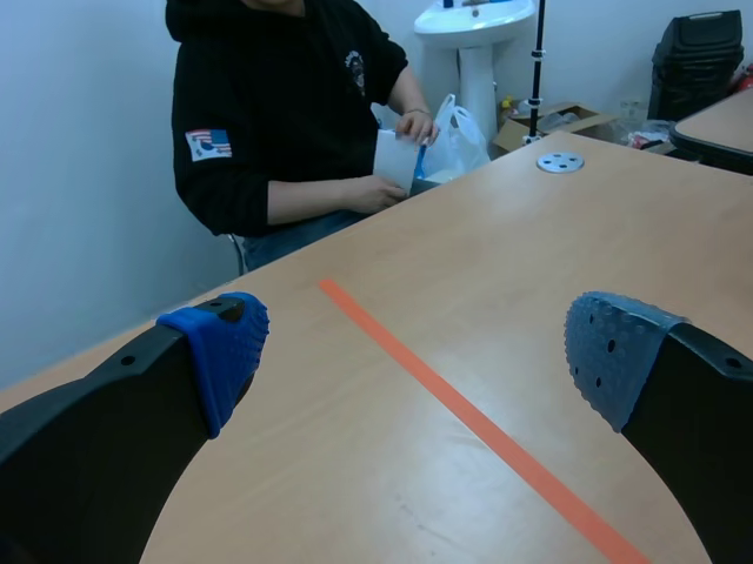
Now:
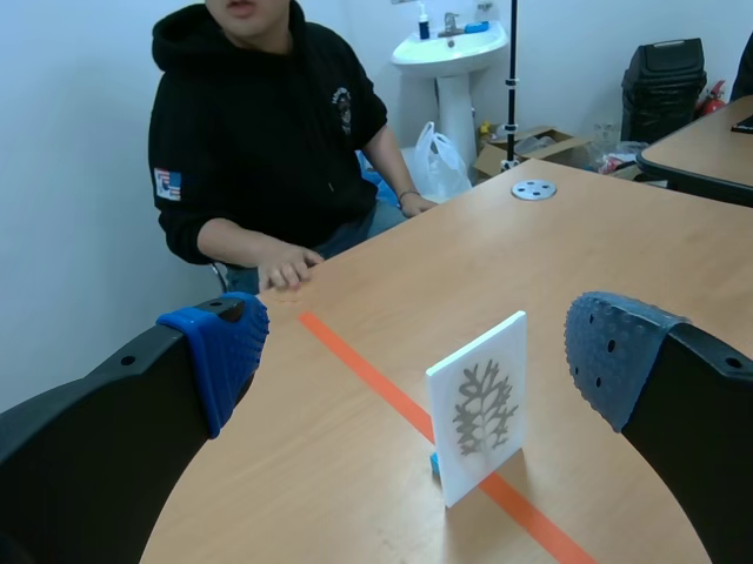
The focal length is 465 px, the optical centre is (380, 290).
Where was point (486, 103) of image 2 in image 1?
[509, 77]
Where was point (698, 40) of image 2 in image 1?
[737, 12]
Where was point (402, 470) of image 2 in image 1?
[422, 438]
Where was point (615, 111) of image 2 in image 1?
[644, 87]
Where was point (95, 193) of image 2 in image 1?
[114, 156]
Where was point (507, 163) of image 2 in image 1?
[529, 139]
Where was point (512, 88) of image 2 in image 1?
[538, 60]
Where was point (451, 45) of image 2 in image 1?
[475, 14]
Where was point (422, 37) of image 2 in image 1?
[446, 5]
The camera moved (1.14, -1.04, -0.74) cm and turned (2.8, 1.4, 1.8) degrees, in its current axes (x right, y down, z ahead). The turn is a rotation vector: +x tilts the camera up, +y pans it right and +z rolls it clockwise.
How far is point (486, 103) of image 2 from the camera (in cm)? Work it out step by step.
Same point in image 1: (509, 77)
Lens distortion: small
With the camera's turn undone = (509, 77) rotated by (-2.8, -1.4, -1.8) degrees = (488, 101)
Shift in x = 488 - 486 = 2 px, too small to triangulate
Estimated depth: about 264.6 cm
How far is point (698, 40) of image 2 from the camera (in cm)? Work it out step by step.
Same point in image 1: (737, 12)
Lens distortion: small
With the camera's turn undone = (737, 12) rotated by (-2.8, -1.4, -1.8) degrees = (702, 36)
Shift in x = 702 - 698 = 4 px, too small to triangulate
Estimated depth: about 218.0 cm
